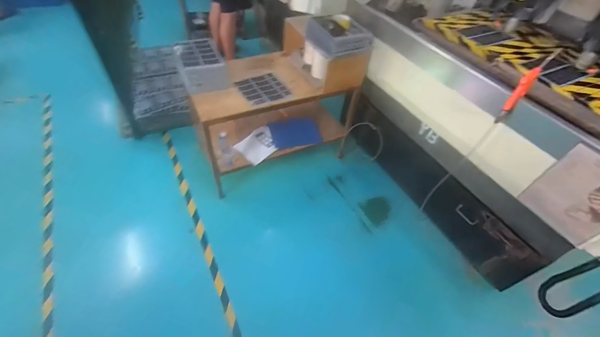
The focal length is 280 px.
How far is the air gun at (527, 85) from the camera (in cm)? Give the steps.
Edge pixels: (554, 51), (495, 123)
Physical size ≈ 29.5 cm
Size in the image = √((554 − 495)² + (123 − 51)²) = 93 px
Distance = focal length × physical size / size in the image = 280 × 29.5 / 93 = 88.8 cm
